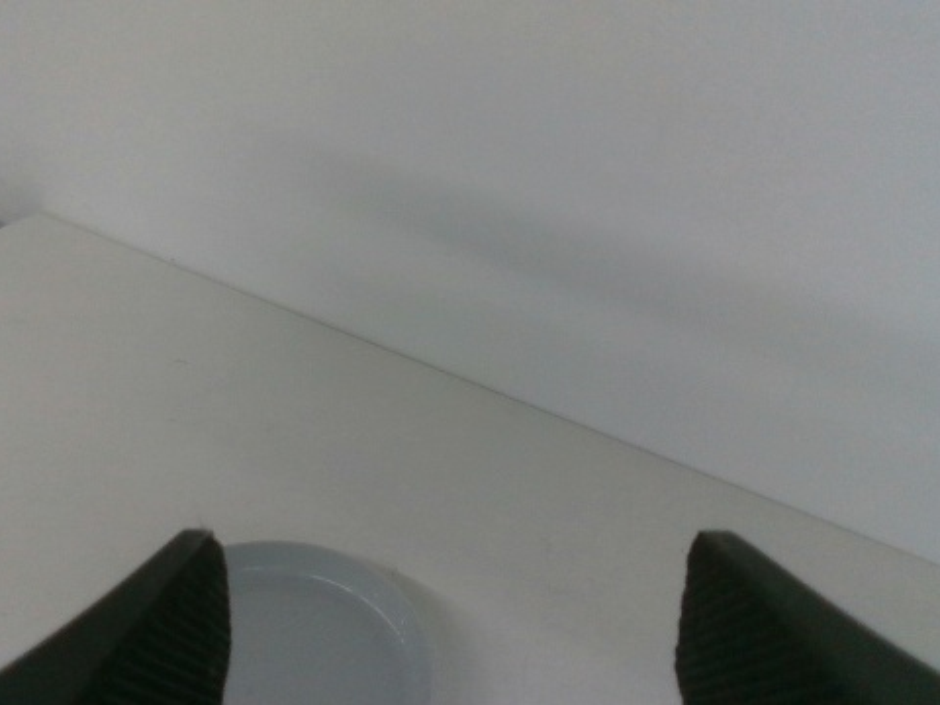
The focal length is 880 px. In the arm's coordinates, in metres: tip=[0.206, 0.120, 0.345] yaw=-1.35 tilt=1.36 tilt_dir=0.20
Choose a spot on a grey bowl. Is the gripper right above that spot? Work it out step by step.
Grey bowl: at (308, 617)
Spot straight below the gripper: below the image
Offset right in the image ≈ -0.046 m
Offset up in the image ≈ 0.276 m
Image right, in the arm's axes = (cos(yaw), sin(yaw)) = (cos(-1.35), sin(-1.35)) = (0.219, -0.976)
Image up, in the arm's axes = (-sin(yaw), cos(yaw)) = (0.976, 0.219)
Move = offset right × image right + offset up × image up = -0.046 × (0.219, -0.976) + 0.276 × (0.976, 0.219) = (0.259, 0.105) m
Goal = tip + move = (0.206, 0.120) + (0.259, 0.105) = (0.465, 0.225) m
Distance to move = √(0.259² + 0.105²) = 0.279 m
Lined up (within 0.02 m)? 0.279 ≥ 0.02, so no
